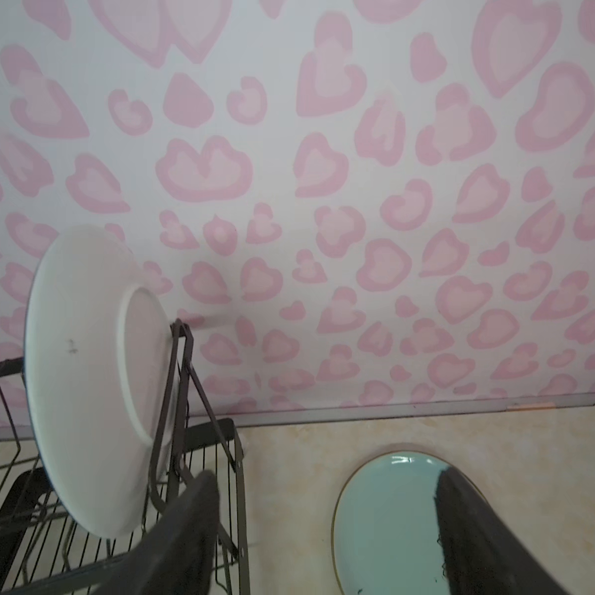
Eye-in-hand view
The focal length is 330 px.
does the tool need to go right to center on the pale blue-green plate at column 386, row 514 yes
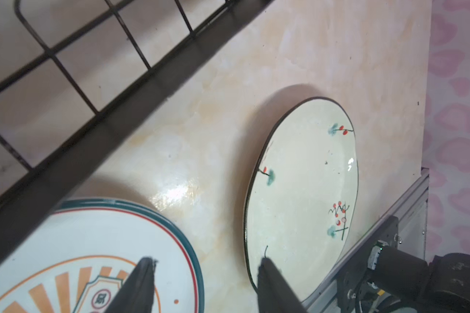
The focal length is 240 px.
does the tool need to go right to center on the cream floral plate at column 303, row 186 yes
